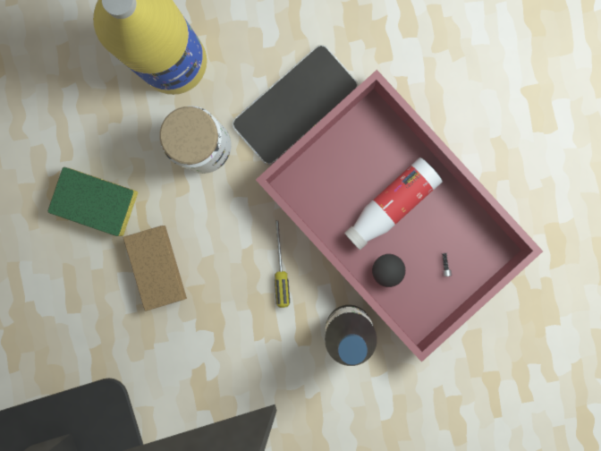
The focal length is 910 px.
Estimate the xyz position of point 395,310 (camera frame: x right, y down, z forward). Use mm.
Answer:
(123, 111, 1177)

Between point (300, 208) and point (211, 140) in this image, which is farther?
point (300, 208)

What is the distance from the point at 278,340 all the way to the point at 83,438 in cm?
28.1

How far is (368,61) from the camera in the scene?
1.18 meters

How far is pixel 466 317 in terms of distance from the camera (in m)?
1.10

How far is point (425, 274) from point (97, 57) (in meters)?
0.51

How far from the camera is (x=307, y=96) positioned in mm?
1178

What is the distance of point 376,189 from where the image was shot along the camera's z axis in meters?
1.18

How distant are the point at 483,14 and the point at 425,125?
0.19m

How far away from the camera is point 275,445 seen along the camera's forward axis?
3.882 ft

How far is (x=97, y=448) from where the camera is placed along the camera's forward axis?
1.18 m

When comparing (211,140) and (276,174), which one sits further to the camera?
(276,174)

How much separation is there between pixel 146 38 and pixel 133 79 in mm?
266

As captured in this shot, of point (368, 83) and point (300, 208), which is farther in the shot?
point (300, 208)

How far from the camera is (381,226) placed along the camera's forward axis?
3.740 ft

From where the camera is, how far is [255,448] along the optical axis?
86.4cm

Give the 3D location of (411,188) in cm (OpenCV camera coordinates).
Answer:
(13.9, -4.6, 113.5)
